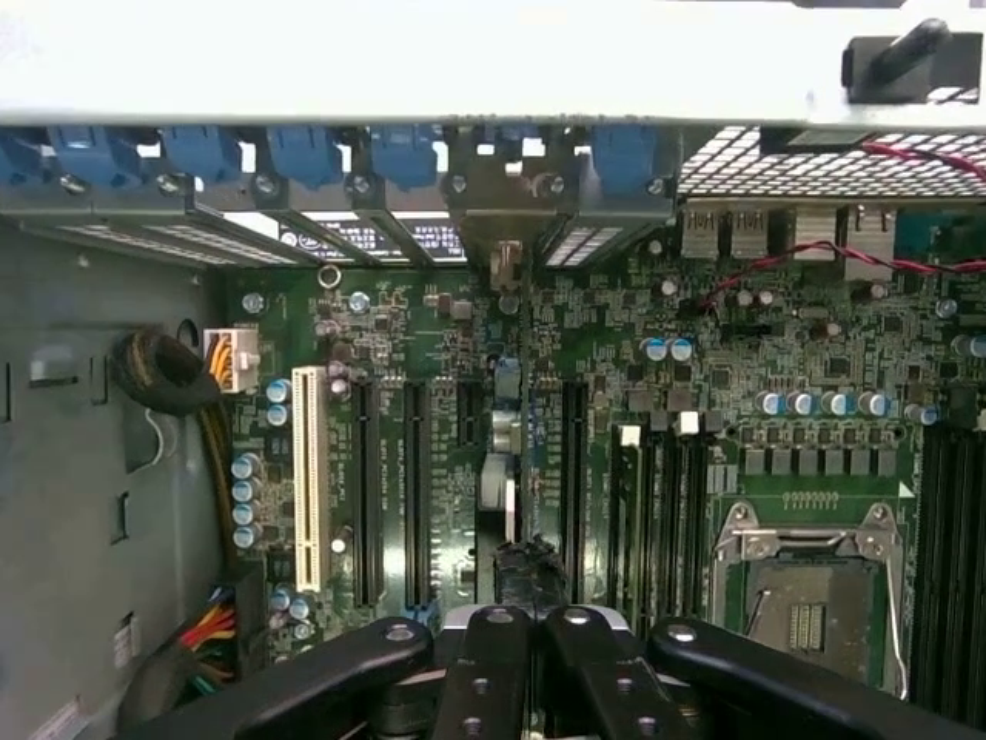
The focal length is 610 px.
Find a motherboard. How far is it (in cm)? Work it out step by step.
Position in the image: (714, 447)
Opposite edges: (235, 437), (952, 477)
Apparent span = √((952 − 235)² + (477 − 437)²) = 718 px
Physical span ≈ 28.4 cm
Distance = focal length × physical span ÷ apparent span = 610 × 28.4 ÷ 718 = 24.1 cm
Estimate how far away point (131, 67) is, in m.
0.09
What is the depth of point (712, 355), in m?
0.24
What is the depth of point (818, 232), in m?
0.21
